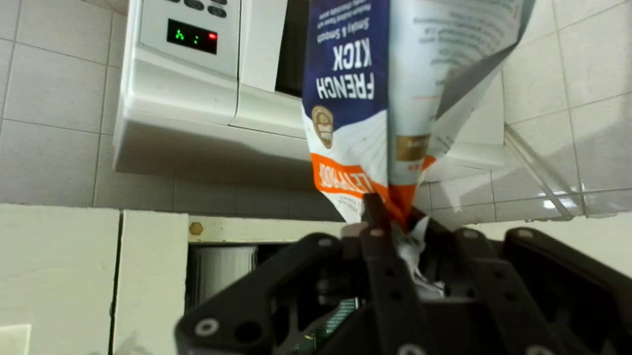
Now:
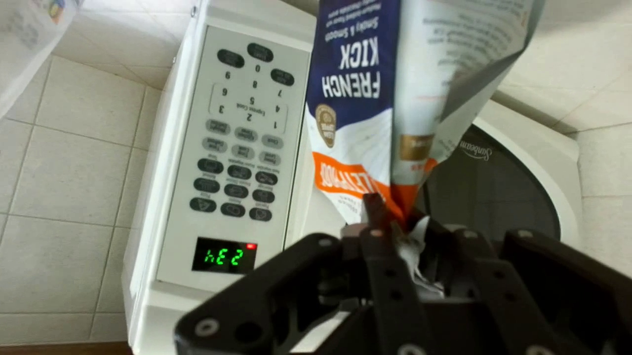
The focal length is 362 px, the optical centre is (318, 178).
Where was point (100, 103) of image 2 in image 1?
[73, 25]
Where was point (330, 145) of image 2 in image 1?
moved
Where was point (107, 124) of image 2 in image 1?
[82, 43]
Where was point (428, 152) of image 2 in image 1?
moved
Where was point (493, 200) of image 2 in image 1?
hidden
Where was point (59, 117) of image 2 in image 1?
[36, 36]
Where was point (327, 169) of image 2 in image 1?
moved
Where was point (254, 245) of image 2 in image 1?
[214, 33]
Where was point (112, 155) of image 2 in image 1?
[90, 71]
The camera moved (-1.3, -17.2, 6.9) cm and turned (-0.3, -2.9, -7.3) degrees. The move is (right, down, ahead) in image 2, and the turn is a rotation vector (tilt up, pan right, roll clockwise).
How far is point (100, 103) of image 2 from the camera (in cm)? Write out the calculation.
Same point in image 1: (73, 25)
Lens distortion: small
With the camera's turn undone = (73, 25) rotated by (0.3, 2.9, 7.3) degrees = (119, 0)
Disparity in y = 0 - 103 = -103 px
Pixels from centre = 0 - 178 = -178 px
Depth = (focal length × move down - pixels from centre × move ahead) / disparity = (362 × (-17.2) - (-178) × 6.9) / (-103) = (-6226.4 - (-1228.2)) / (-103) = -4998.2 / (-103) = 48.5 cm
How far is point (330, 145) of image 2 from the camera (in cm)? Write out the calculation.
Same point in image 1: it moved, so can't triangulate
Estimated depth ≈ 16.5 cm
